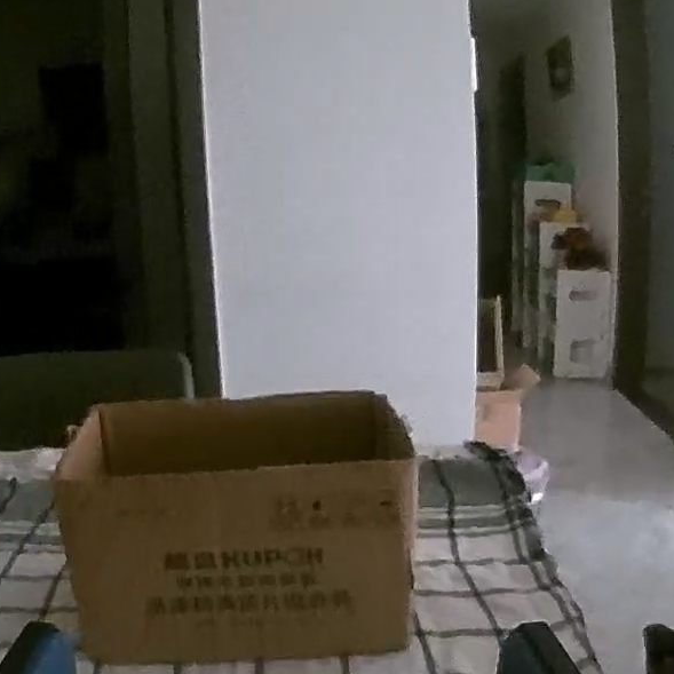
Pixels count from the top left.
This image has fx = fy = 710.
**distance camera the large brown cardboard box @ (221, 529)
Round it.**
Approximately 17 in.

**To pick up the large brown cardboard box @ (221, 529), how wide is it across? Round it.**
Approximately 9 in.

